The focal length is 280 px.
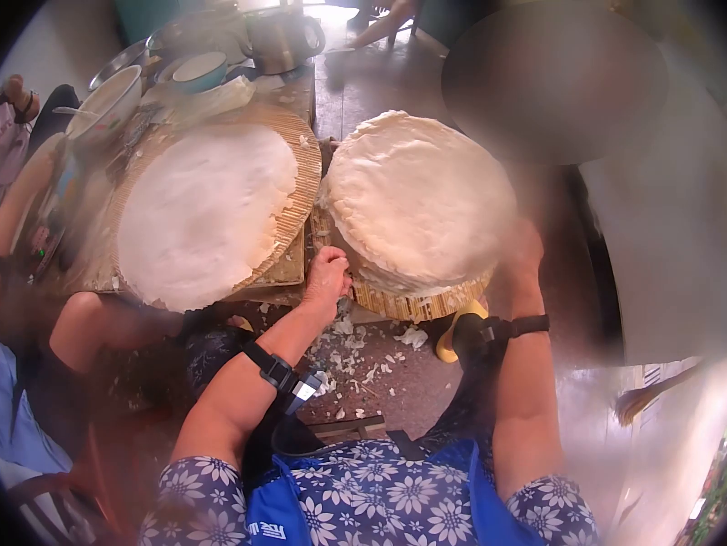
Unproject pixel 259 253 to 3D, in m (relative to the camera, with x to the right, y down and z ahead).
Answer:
(-0.145, -0.026, 0.368)

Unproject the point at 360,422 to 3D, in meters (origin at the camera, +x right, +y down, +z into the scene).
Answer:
(-0.010, 0.434, 0.726)

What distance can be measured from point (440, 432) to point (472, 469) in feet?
0.631

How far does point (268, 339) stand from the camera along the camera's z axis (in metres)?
0.333

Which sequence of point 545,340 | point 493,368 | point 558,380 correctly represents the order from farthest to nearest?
point 558,380
point 493,368
point 545,340

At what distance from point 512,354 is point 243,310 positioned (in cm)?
72.3

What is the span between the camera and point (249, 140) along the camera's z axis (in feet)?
1.399

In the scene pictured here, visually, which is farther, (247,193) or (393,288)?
(393,288)

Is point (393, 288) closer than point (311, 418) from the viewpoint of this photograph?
Yes

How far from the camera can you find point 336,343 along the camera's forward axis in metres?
0.809

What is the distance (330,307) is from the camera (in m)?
0.380

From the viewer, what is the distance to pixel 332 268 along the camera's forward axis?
404 millimetres

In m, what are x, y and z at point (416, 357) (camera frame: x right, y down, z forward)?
(0.160, 0.259, 0.816)

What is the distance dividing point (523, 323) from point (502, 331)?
0.036 m

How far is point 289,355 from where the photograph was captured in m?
0.343

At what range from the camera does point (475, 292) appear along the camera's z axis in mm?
598

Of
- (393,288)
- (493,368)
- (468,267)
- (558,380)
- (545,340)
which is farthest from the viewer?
(558,380)

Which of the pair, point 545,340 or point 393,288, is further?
point 393,288

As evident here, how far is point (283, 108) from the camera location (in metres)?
0.462

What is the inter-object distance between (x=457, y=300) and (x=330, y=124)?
2.951 feet

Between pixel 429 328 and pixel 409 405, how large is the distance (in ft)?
0.824

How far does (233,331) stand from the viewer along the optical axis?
760mm

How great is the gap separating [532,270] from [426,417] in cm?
58.8
